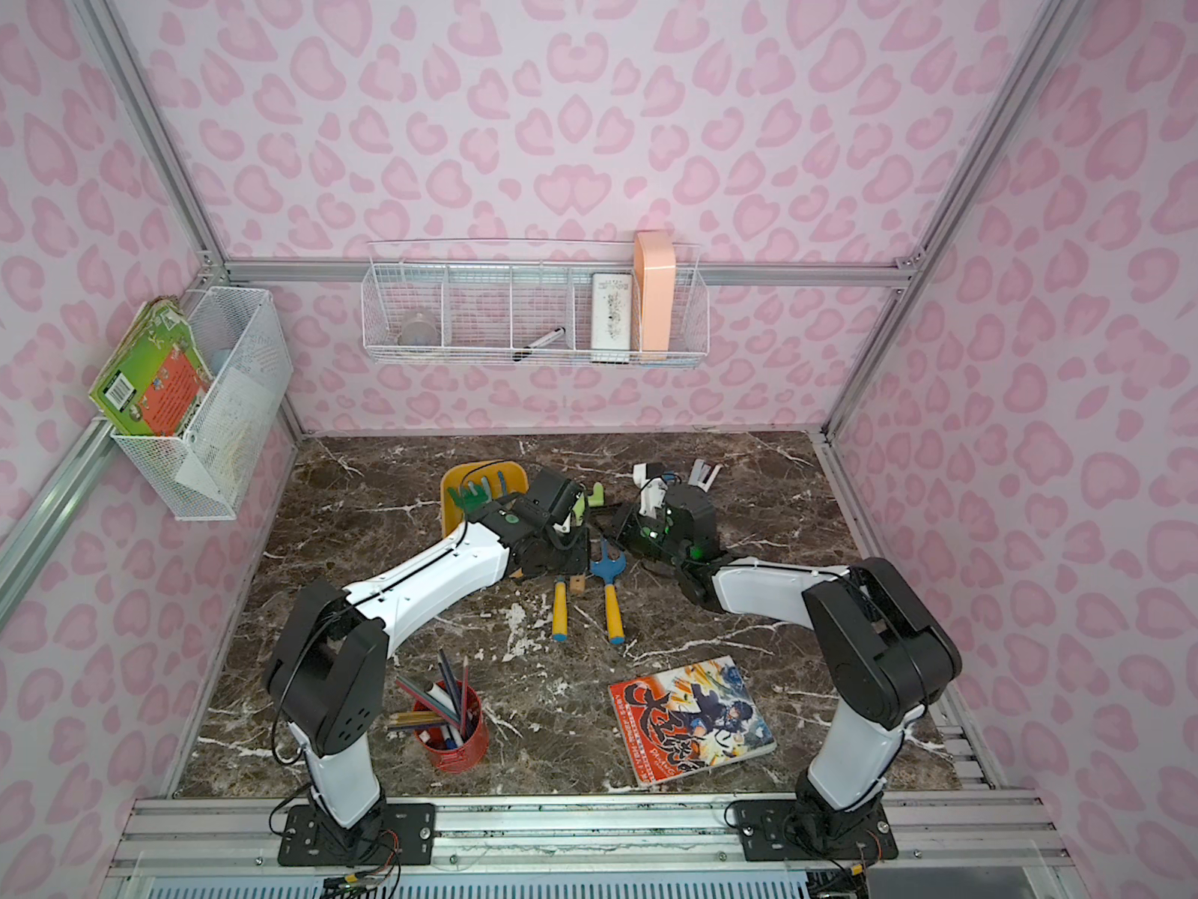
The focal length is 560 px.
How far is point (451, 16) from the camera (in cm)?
72.6
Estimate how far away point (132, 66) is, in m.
0.739
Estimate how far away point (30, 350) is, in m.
0.635
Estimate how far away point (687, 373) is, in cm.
117.0
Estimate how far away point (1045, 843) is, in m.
0.744
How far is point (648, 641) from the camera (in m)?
0.926
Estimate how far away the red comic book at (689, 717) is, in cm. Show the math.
Actual span ≈ 22.0 cm
Opposite edges: (621, 737), (757, 697)
Span in pixels = √((757 - 621)² + (737 - 697)²) = 142 px
Distance from the camera = focal length × actual span / span in pixels = 560 × 22.0 / 142 = 86.8 cm
